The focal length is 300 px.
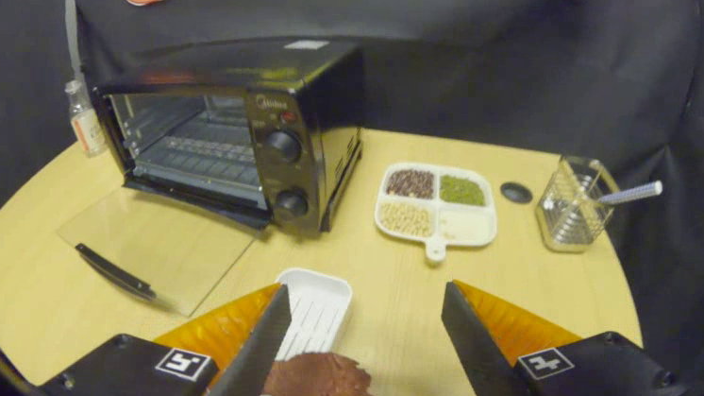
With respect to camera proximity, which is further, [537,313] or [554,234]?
[554,234]

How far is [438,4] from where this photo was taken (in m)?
0.445

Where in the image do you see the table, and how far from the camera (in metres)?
[410,316], 0.277 metres

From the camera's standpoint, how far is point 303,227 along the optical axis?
339 mm

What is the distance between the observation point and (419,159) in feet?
1.611

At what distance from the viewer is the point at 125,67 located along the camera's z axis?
0.618 m

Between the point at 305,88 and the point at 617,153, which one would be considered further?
the point at 617,153

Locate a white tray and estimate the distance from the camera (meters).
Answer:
(315,312), 0.270 meters

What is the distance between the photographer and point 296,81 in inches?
9.46

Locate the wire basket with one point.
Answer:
(572, 214)

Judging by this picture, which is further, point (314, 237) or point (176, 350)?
point (314, 237)

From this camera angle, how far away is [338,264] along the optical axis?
334 millimetres

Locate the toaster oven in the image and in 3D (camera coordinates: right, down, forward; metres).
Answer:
[229, 143], at (-0.192, -0.094, 0.441)

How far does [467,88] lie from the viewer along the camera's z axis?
0.551 m

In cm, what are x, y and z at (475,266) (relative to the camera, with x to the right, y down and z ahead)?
(13.9, 9.4, 32.1)

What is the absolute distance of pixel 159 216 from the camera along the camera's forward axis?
15.17 inches

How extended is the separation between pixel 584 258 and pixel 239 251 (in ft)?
1.456

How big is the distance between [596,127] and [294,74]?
687mm

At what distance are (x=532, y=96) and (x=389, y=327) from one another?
57.9 cm

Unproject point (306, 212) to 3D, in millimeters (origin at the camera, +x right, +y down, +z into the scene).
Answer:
(-48, 17, 317)

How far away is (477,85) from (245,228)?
52.5cm
